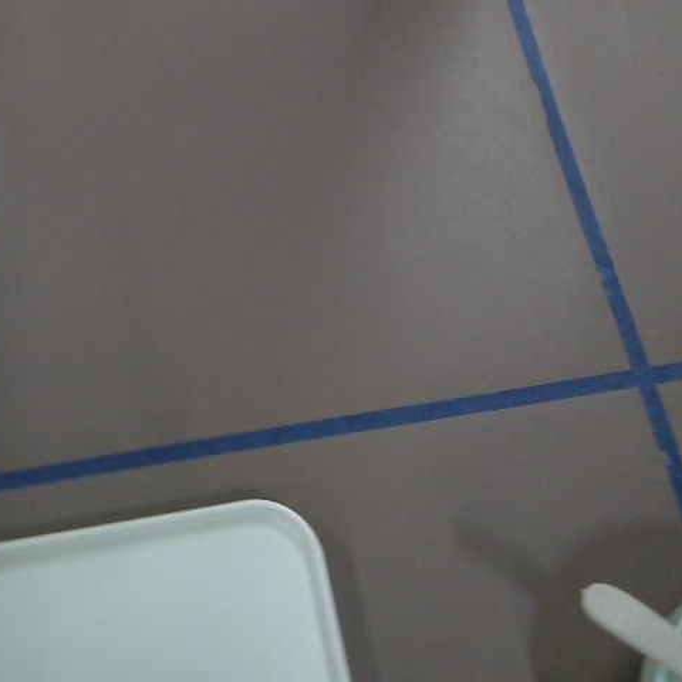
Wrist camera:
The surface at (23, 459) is 0 cm above the table.
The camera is 36 cm above the table.
